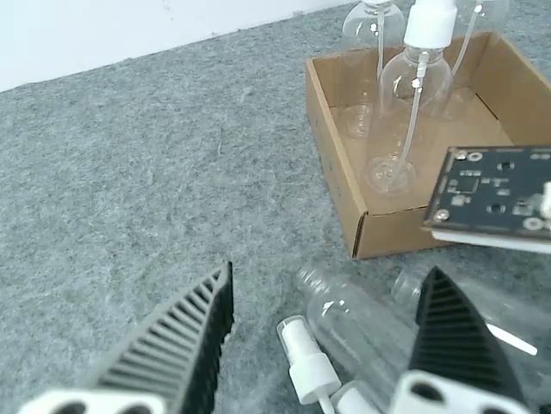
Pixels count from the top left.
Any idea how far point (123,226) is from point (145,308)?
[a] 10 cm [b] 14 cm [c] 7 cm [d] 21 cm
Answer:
c
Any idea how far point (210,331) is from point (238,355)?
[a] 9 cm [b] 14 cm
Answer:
b
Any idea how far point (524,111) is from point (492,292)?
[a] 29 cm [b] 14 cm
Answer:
b
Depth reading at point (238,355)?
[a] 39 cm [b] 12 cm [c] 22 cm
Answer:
c
